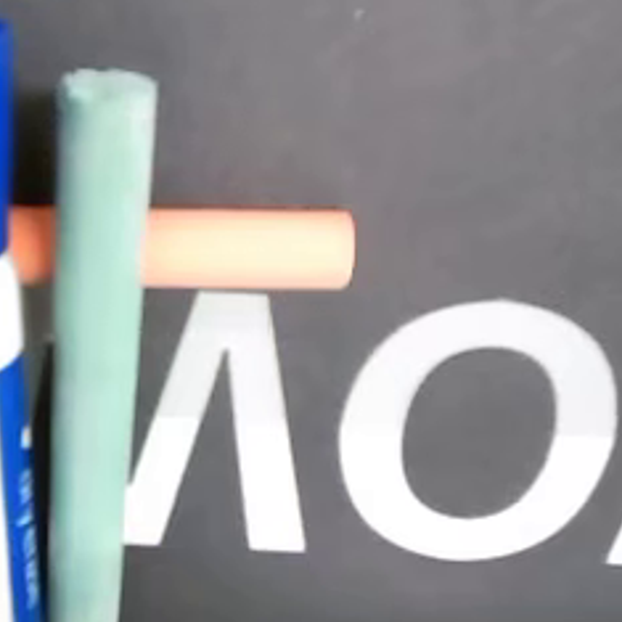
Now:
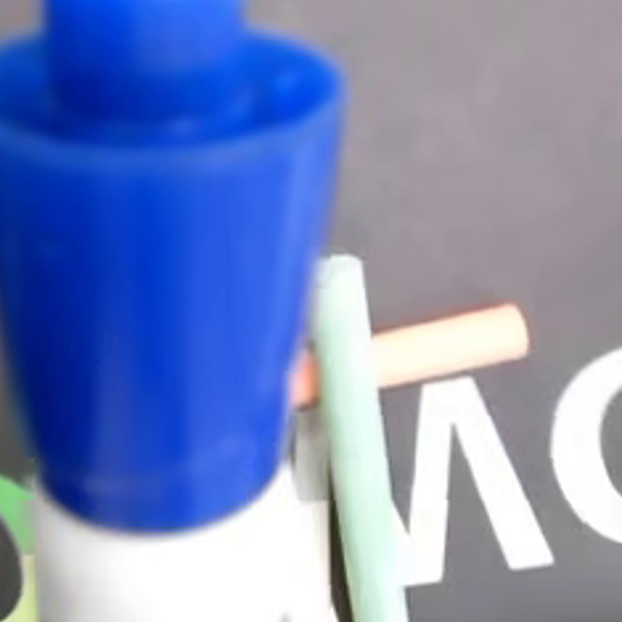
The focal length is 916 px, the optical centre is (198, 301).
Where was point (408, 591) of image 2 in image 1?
[127, 552]
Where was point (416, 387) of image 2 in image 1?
[193, 295]
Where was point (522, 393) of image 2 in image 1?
[329, 332]
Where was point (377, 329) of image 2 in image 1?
[164, 202]
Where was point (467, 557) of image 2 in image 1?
[198, 522]
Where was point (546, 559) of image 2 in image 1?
[296, 545]
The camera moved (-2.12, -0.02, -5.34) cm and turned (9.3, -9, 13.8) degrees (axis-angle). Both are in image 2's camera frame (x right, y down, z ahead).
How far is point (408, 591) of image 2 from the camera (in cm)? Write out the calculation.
Match in image 1: (127, 552)
Lens distortion: small
Corrected for the turn = (127, 552) rotated by (-9.3, 9, -13.8) degrees = (355, 714)
Parallax in y = 714 − 591 = 123 px
Pixels from centre = 714 − 301 = 413 px
Depth = (focal length × move down − pixels from centre × move ahead) ÷ parallax = (916 × (-0.02) − 413 × (-5.34)) ÷ 123 = (-18.32 − (-2205.42)) ÷ 123 = 2187.1 ÷ 123 = 17.8 cm
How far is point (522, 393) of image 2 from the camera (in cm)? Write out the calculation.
Match in image 1: (329, 332)
Lens distortion: small
Corrected for the turn = (329, 332) rotated by (-9.3, 9, -13.8) degrees = (505, 434)
Parallax in y = 434 − 393 = 41 px
Pixels from centre = 434 − 301 = 133 px
Depth = (focal length × move down − pixels from centre × move ahead) ÷ parallax = (916 × (-0.02) − 133 × (-5.34)) ÷ 41 = (-18.32 − (-710.22)) ÷ 41 = 691.9 ÷ 41 = 16.9 cm
